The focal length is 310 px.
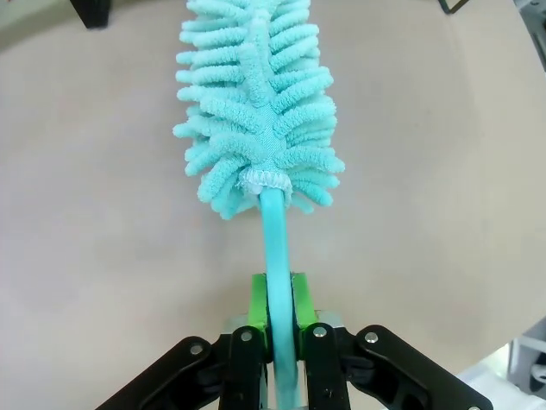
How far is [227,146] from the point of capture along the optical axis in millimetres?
115

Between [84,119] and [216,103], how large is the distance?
0.190 metres

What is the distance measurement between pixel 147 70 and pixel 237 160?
186 millimetres

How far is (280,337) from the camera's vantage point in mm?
114

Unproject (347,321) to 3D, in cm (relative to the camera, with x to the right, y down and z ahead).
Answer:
(6.6, 10.3, 25.9)

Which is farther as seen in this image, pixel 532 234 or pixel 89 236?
pixel 532 234

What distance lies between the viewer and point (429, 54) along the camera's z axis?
28.7 cm

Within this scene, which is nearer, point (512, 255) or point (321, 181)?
point (321, 181)

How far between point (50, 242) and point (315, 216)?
0.763 feet

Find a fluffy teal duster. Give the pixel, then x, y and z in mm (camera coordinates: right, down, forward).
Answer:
[256,102], at (-6, -40, 117)

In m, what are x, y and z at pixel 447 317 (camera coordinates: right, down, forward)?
(0.181, 0.116, 0.276)

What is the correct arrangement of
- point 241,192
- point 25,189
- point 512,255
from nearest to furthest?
point 241,192 → point 25,189 → point 512,255

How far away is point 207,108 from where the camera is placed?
0.375 ft

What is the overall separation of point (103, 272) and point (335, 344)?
21.2 centimetres

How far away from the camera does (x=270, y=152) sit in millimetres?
118

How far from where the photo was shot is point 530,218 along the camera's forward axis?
0.992ft

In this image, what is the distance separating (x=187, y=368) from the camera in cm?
8.5

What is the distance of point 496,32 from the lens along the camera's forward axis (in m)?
0.310
